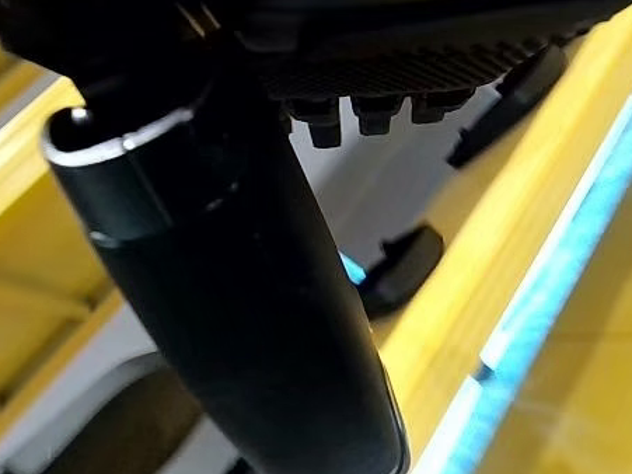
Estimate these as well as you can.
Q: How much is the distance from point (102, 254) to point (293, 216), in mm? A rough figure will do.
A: 28 mm
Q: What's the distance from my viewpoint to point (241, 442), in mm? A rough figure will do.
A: 79 mm
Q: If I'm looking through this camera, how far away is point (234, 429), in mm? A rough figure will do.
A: 77 mm
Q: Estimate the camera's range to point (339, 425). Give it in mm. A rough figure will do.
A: 79 mm
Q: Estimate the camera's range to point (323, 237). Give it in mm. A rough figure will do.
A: 70 mm
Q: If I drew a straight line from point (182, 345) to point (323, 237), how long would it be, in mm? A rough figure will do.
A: 28 mm
